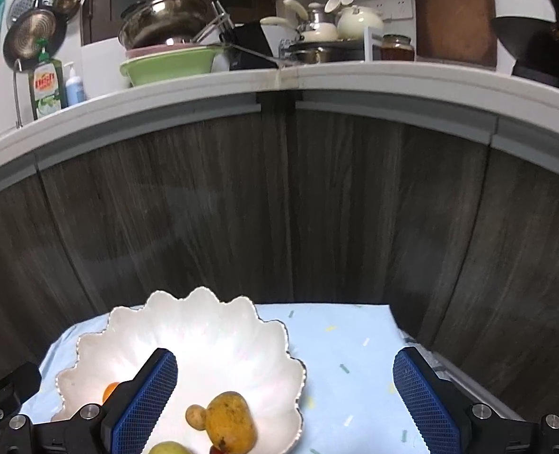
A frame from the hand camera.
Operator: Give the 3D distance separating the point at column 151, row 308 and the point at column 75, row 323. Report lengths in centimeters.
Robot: 24.6 cm
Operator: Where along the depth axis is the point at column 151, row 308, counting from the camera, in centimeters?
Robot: 34.7 cm
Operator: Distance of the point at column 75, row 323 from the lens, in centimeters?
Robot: 43.3 cm
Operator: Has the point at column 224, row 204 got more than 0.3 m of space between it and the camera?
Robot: yes
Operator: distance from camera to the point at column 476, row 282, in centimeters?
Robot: 29.0 cm
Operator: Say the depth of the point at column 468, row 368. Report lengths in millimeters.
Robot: 314 mm
